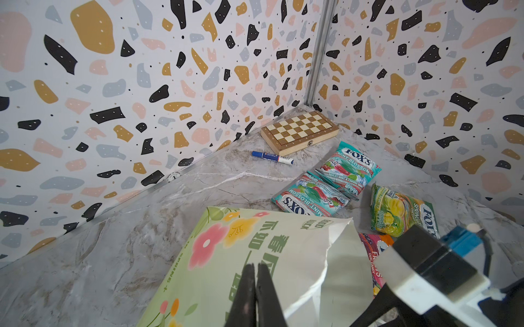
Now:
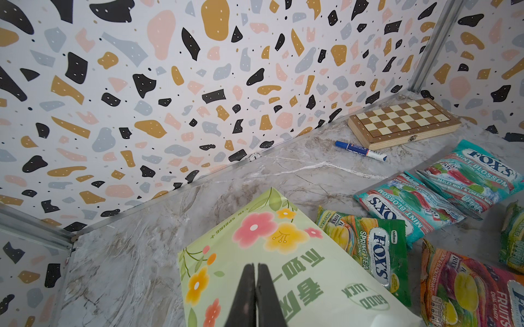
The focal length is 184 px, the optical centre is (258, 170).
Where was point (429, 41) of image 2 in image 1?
[311, 66]
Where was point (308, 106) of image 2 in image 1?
[222, 121]
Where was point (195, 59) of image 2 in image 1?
[71, 72]
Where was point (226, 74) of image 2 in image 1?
[121, 90]
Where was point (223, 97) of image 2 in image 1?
[122, 116]
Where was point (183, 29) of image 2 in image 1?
[46, 36]
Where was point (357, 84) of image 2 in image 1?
[263, 100]
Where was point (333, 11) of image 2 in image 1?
[229, 36]
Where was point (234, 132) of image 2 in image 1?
[143, 152]
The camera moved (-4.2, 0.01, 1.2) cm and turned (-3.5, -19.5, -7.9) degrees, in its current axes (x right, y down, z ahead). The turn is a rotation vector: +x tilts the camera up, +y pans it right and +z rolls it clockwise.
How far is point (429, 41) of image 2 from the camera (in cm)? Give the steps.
Same point in image 1: (311, 66)
Lens distortion: small, but non-square pixels can throw off triangulation
Depth by eye: about 55.7 cm
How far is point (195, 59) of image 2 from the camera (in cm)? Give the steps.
Same point in image 1: (71, 72)
Lens distortion: small, but non-square pixels can throw off triangulation
Depth by eye: about 36.6 cm
